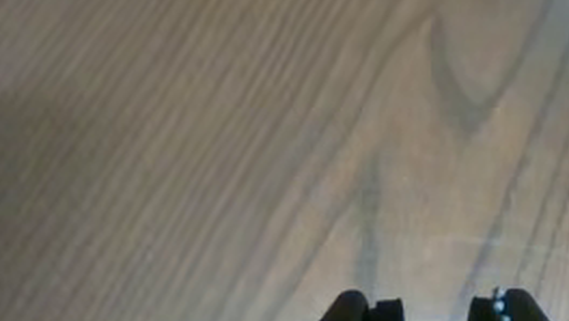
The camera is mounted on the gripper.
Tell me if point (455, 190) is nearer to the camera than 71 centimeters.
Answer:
Yes.
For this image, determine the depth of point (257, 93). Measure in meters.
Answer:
0.299 meters.
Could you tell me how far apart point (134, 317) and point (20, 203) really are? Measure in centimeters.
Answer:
5.6 centimeters.
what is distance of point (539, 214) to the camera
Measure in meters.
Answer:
0.314 meters.
